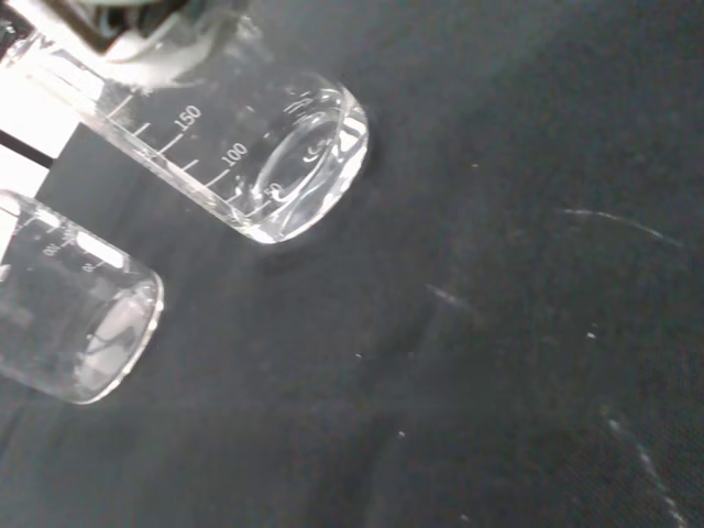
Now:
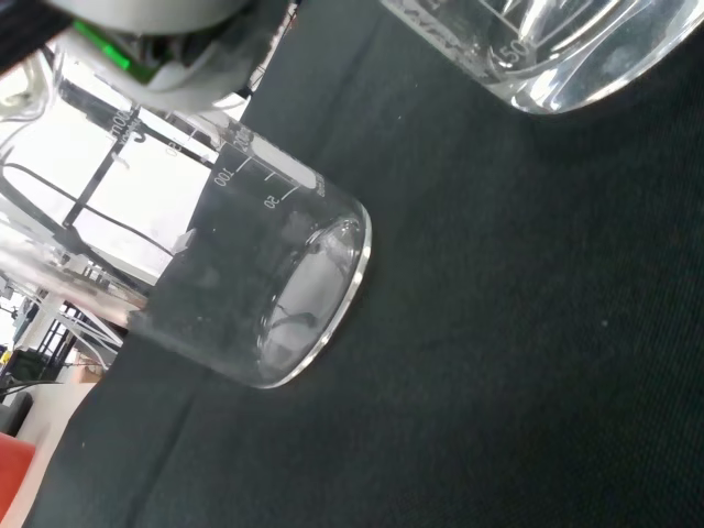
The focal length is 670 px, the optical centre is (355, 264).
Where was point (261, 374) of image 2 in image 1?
[78, 394]
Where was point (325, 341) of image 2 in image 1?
[127, 372]
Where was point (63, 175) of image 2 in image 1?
out of view
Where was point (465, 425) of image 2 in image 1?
[202, 421]
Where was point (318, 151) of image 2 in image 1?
[127, 216]
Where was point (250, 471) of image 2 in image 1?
[68, 461]
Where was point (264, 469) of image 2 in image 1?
[79, 458]
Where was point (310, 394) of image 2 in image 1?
[114, 407]
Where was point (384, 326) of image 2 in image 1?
[165, 362]
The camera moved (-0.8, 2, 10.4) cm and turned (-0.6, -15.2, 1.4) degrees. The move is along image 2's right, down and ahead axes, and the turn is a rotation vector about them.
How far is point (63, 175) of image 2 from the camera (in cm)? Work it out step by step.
Match in image 1: out of view, so can't triangulate
Depth ≈ 15.3 cm
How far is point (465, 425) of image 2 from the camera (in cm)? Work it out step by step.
Match in image 1: (202, 421)
Lens distortion: small
Corrected for the turn = (202, 421) rotated by (0.6, 15.2, -1.4) degrees = (386, 411)
Shift in x = 386 − 465 = -79 px
Pixels from centre = 386 − 355 = 31 px
Depth = (focal length × move right − pixels from centre × move ahead) ÷ shift = (670 × (-0.8) − 31 × 10.4) ÷ (-79) = (-536 − 322.4) ÷ (-79) = -858.4 ÷ (-79) = 10.9 cm
